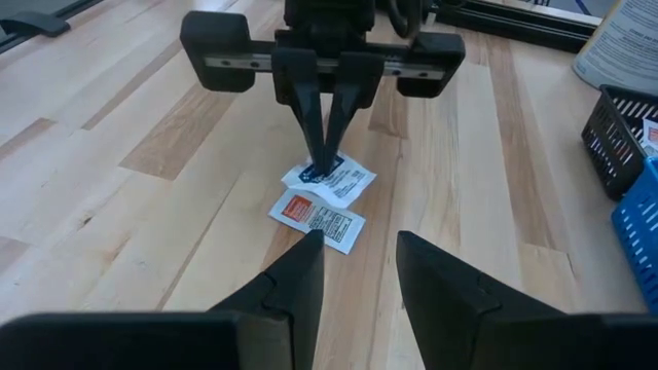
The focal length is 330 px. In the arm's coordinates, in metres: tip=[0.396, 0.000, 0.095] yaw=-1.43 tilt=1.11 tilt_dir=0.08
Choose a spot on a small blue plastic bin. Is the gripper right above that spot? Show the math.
Small blue plastic bin: at (635, 212)
Spot straight below the gripper: (323, 346)
Gap right in the image ≈ 0.229 m
Gap up in the image ≈ 0.094 m
Image right, in the arm's axes = (cos(yaw), sin(yaw)) = (cos(-1.43), sin(-1.43)) = (0.140, -0.990)
Image up, in the arm's axes = (-sin(yaw), cos(yaw)) = (0.990, 0.140)
Move = gap right × image right + gap up × image up = 0.229 × (0.140, -0.990) + 0.094 × (0.990, 0.140) = (0.125, -0.214) m
Goal = tip + move = (0.396, 0.000) + (0.125, -0.214) = (0.521, -0.214) m
Distance to move = √(0.125² + (-0.214)²) = 0.248 m
Lined up (within 0.02 m)? 0.248 ≥ 0.02, so no
